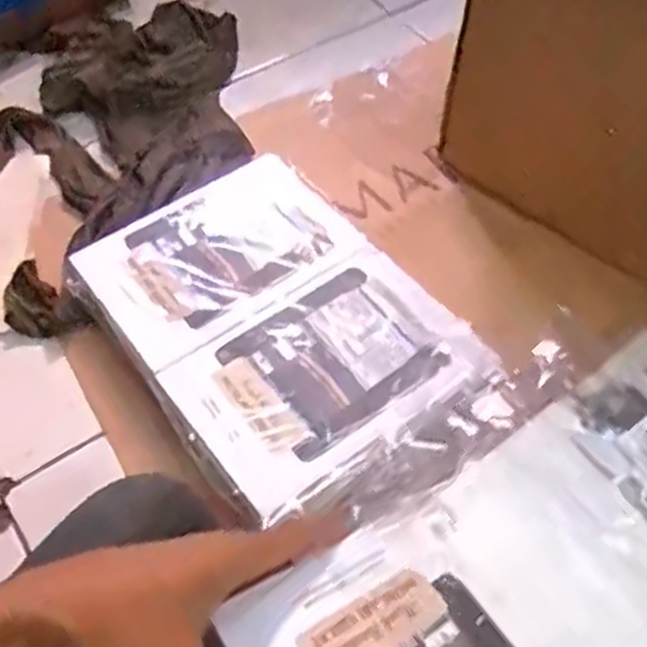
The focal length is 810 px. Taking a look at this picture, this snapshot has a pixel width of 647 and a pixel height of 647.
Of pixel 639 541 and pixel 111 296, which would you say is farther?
pixel 111 296

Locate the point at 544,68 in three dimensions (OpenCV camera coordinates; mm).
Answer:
(204, -235, 738)

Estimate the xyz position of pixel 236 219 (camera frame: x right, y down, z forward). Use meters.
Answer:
(-0.073, -0.087, 0.673)

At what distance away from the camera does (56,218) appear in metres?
0.746

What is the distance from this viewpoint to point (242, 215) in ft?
2.214

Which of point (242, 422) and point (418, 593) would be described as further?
point (242, 422)

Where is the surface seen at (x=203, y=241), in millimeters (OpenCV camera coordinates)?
(-98, -67, 657)

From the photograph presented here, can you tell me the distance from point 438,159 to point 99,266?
0.343 metres

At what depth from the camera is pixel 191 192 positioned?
0.694 m

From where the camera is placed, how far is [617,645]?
1.453ft

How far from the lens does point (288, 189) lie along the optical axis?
69.2 centimetres

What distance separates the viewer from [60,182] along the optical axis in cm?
75.0

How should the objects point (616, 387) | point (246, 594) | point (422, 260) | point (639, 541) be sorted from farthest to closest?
point (422, 260) > point (616, 387) > point (639, 541) > point (246, 594)

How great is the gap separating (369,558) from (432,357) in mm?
184

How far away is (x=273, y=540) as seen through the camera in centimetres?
43.4

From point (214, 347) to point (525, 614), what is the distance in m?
0.284

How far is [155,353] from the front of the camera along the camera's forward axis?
1.949ft

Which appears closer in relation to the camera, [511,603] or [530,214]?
[511,603]

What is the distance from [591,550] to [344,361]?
0.215 metres

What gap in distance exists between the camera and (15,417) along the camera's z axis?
61.3cm

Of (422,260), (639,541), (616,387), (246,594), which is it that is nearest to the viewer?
(246,594)

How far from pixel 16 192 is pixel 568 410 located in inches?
20.25

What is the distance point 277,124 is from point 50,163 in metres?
0.225
